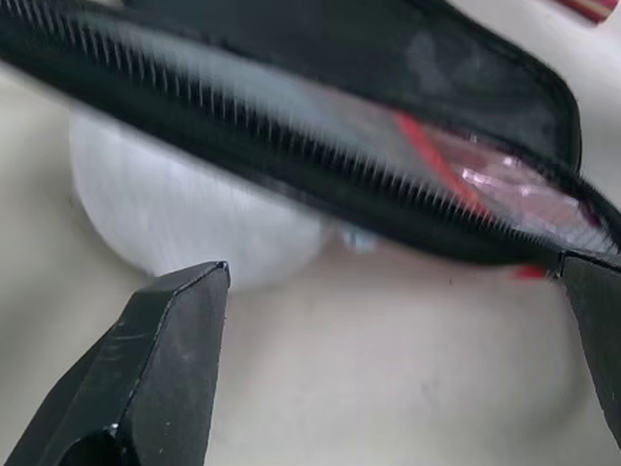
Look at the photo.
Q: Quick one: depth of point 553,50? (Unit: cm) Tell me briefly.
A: From the lens, point 553,50 is about 35.0 cm away.
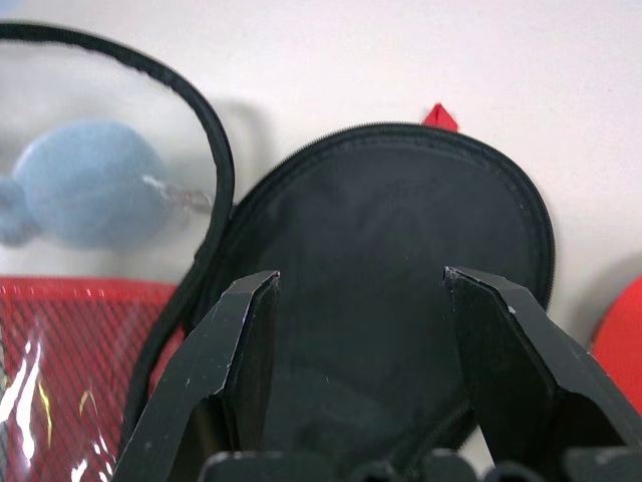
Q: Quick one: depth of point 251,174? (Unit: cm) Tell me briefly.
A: From the lens, point 251,174 is about 25.9 cm away.
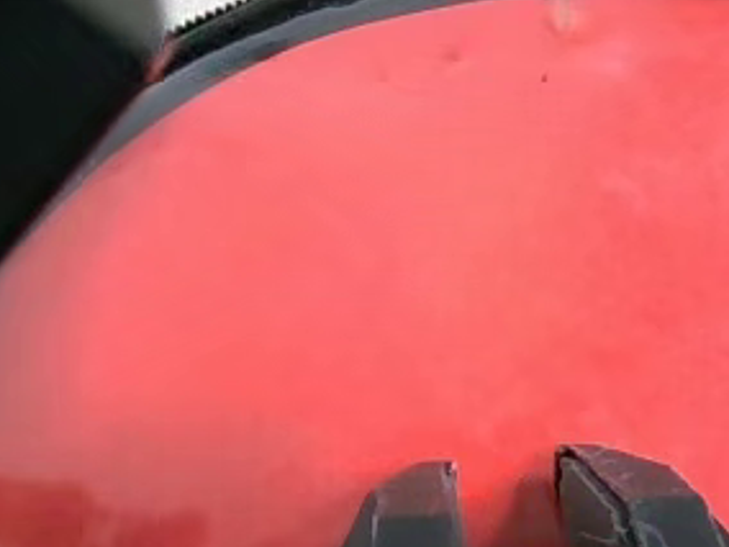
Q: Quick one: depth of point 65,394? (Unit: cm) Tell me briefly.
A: From the lens, point 65,394 is about 11.7 cm away.
